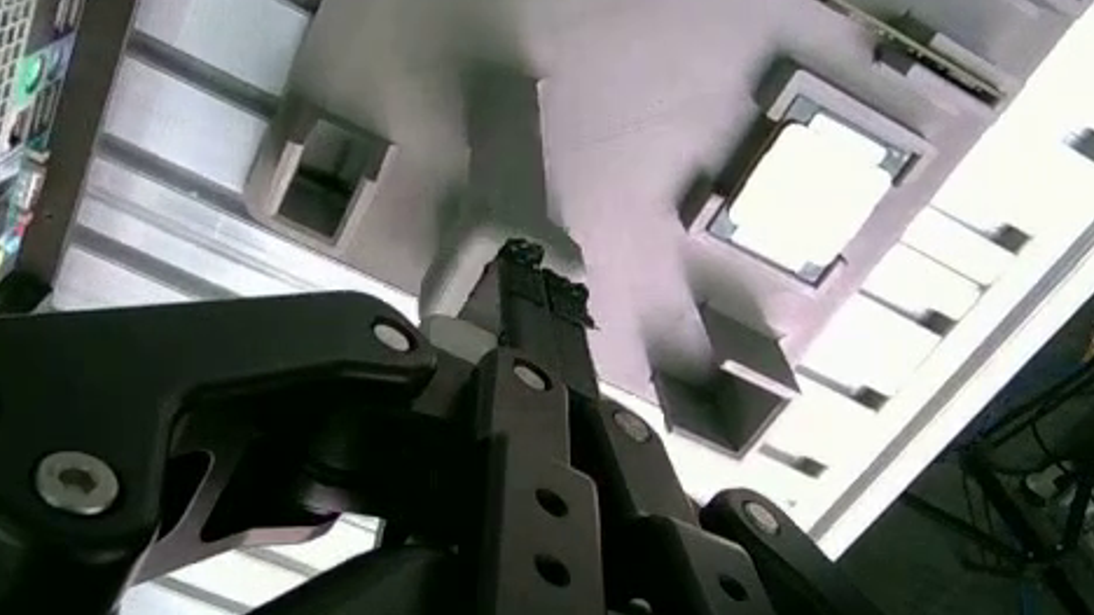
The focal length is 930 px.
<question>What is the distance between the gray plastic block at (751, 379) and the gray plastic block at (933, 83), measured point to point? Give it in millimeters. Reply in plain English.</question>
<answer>About 109mm.</answer>
